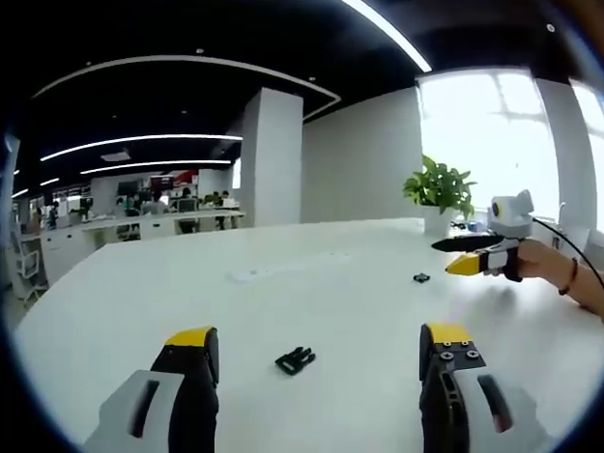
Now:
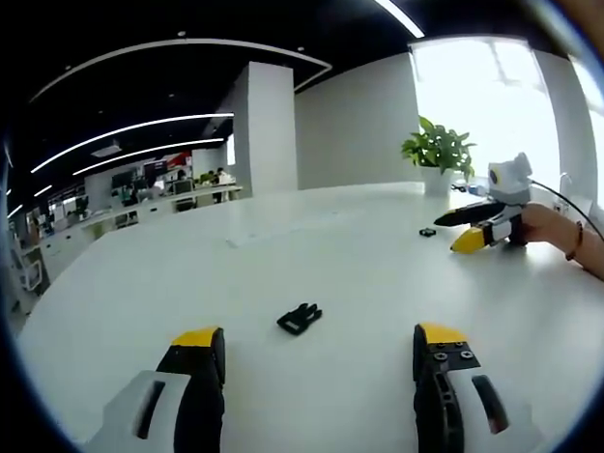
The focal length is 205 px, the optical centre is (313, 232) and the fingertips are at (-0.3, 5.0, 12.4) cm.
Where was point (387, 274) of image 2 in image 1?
[380, 320]
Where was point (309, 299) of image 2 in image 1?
[305, 343]
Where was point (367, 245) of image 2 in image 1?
[365, 291]
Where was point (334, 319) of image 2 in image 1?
[327, 361]
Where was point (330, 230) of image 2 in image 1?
[330, 274]
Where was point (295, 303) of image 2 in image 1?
[291, 347]
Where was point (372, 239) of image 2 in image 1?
[370, 284]
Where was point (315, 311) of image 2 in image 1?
[309, 354]
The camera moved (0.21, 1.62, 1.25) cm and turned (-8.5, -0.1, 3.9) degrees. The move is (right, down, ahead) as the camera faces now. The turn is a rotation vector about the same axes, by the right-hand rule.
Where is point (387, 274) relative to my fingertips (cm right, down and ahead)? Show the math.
In image 1: (380, 320)
Lens distortion: too large to triangulate
Depth: about 18.3 cm
Right of the camera: about 7.0 cm
Down from the camera: about 4.0 cm
From the fingertips = (right, down, depth) - fingertips = (7.0, 4.0, 18.3) - (-0.3, 5.0, 12.4) = (7.3, -1.0, 5.9) cm
Between the fingers? no
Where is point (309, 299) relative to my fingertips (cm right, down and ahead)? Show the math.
In image 1: (305, 343)
Lens distortion: too large to triangulate
Depth: about 15.6 cm
Right of the camera: about -0.3 cm
Down from the camera: about 5.3 cm
From the fingertips = (right, down, depth) - fingertips = (-0.3, 5.3, 15.6) - (-0.3, 5.0, 12.4) = (0.0, 0.3, 3.2) cm
Between the fingers? no
